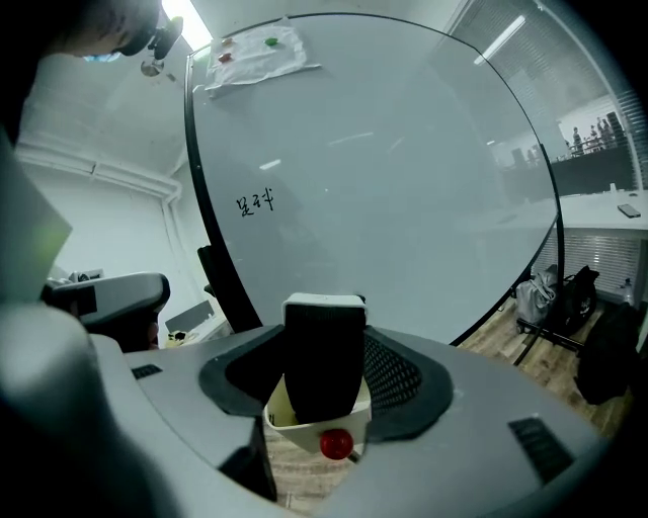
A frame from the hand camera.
The direct distance between the eraser at pixel column 324, row 343 and the point at column 457, row 248 works out to 0.246m.
The eraser at pixel column 324, row 343 is at a depth of 0.090m.
The distance from the glassy whiteboard at pixel column 405, row 183 to the point at column 425, row 220 is 0.058m.
The real-world distance between the point at column 198, row 242 and the point at column 389, row 169 is approximately 2.766m.
The distance of the point at column 410, row 181 from the point at column 240, row 124 is about 0.255m.
The image puts the glassy whiteboard at pixel column 405, row 183 at a depth of 0.185m.
